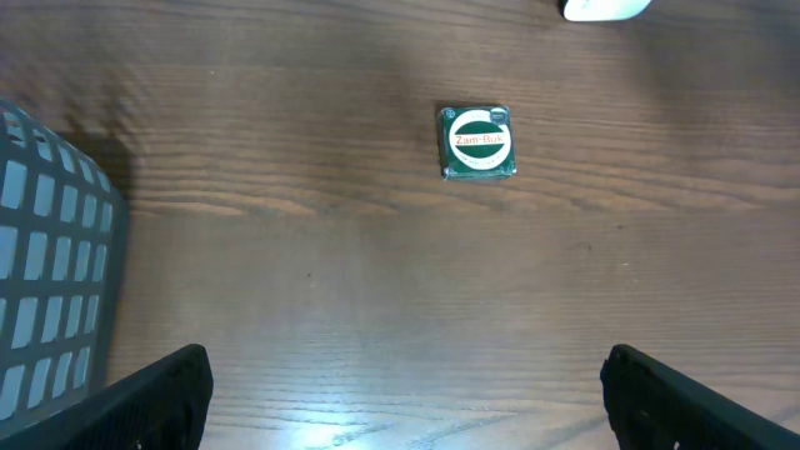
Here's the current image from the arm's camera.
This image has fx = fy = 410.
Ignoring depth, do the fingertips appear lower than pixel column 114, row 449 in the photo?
no
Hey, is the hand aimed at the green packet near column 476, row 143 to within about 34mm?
no
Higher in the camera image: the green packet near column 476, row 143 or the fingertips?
the green packet near column 476, row 143
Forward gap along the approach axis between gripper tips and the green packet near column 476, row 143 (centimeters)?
29
